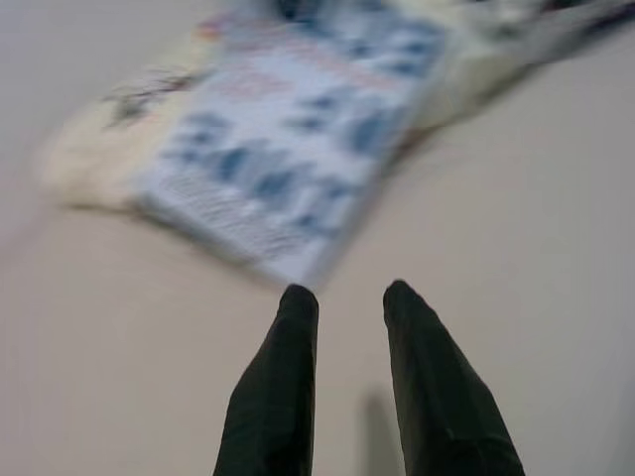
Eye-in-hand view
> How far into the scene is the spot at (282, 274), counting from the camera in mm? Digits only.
257
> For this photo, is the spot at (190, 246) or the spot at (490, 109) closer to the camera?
spot at (490, 109)
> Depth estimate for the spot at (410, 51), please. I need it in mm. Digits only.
266
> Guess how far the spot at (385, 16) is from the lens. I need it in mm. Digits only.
266
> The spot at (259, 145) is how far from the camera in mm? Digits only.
277
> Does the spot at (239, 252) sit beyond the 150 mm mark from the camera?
Yes
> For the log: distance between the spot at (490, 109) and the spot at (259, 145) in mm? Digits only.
165
